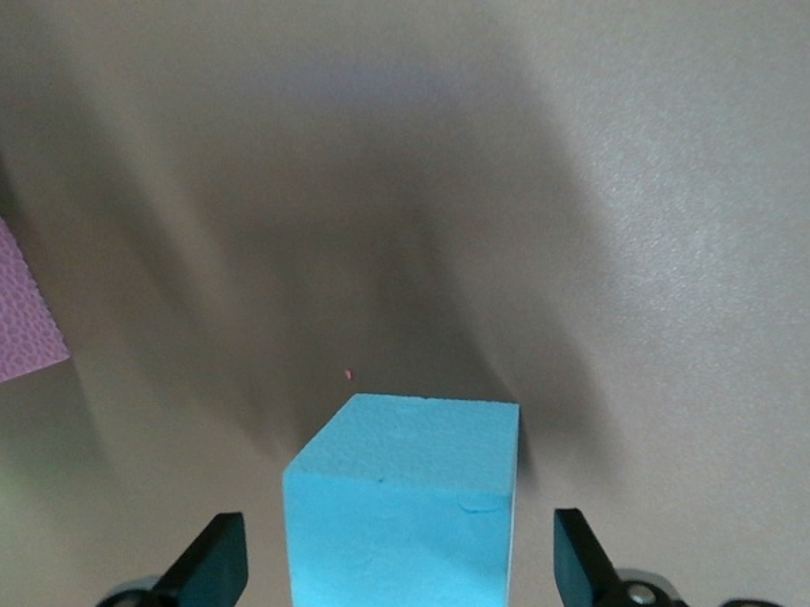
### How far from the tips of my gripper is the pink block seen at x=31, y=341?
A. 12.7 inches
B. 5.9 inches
B. 5.9 inches

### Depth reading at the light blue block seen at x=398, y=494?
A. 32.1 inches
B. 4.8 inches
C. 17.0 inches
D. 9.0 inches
B. 4.8 inches

